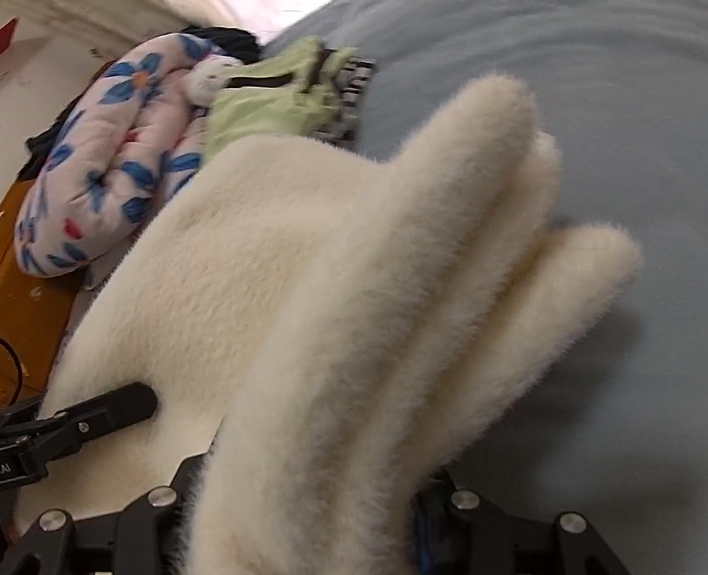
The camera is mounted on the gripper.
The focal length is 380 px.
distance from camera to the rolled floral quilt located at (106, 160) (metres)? 0.657 m
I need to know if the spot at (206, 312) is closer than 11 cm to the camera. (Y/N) N
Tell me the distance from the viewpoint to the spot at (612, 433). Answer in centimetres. 14.9 cm
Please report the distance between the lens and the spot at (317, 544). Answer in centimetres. 6.5 cm
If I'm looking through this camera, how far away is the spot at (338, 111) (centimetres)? 45.3 cm
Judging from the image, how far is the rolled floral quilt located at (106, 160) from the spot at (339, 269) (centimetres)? 82.5 cm
